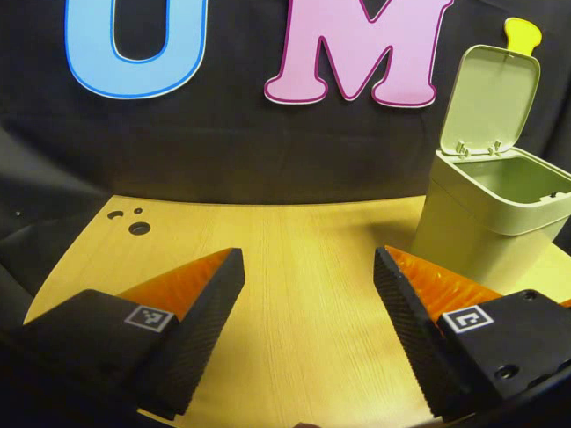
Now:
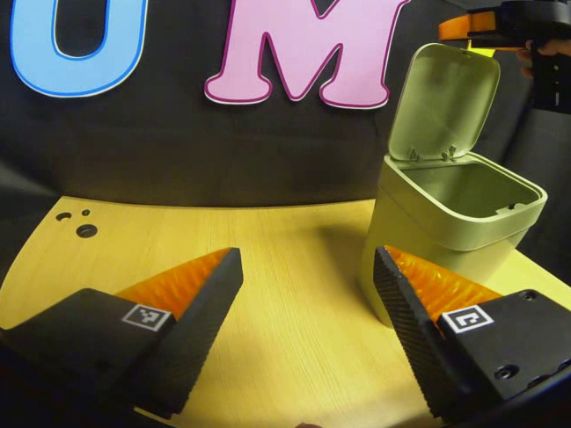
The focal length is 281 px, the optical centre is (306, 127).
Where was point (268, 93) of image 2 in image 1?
[324, 93]
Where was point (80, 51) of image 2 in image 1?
[141, 55]
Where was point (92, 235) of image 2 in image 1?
[145, 233]
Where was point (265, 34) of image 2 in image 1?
[320, 38]
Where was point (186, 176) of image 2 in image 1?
[243, 174]
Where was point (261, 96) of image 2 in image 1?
[318, 96]
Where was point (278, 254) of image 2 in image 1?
[329, 249]
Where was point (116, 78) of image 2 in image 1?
[178, 81]
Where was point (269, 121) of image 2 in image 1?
[324, 120]
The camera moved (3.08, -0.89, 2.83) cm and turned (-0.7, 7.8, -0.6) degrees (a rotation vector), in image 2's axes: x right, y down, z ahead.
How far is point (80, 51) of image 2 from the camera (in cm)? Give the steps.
Same point in image 1: (141, 55)
Lens distortion: too large to triangulate
Depth by eye: about 34.3 cm
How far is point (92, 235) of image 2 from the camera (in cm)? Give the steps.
Same point in image 1: (145, 233)
Lens distortion: too large to triangulate
Depth by eye: about 43.1 cm
